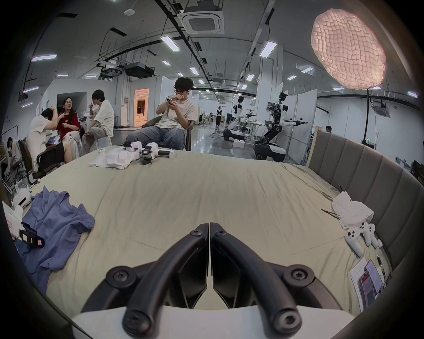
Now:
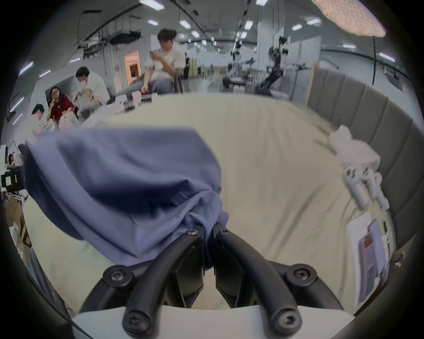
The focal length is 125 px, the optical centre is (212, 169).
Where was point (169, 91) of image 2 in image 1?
[182, 146]
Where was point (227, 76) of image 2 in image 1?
[228, 129]
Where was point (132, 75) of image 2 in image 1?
[138, 111]
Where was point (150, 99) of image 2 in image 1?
[167, 154]
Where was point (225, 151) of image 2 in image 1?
[264, 237]
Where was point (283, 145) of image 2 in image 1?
[302, 223]
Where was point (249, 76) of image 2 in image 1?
[247, 127]
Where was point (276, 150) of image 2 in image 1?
[298, 230]
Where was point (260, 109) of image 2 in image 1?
[276, 182]
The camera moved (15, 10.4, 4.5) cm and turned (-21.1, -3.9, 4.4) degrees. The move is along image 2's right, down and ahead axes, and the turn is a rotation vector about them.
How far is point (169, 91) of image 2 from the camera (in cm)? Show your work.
Match in image 1: (182, 146)
Lens distortion: too large to triangulate
Depth by eye ≈ 95.5 cm
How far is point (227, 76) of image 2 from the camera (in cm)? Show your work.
Match in image 1: (228, 129)
Lens distortion: too large to triangulate
Depth by eye ≈ 315.1 cm
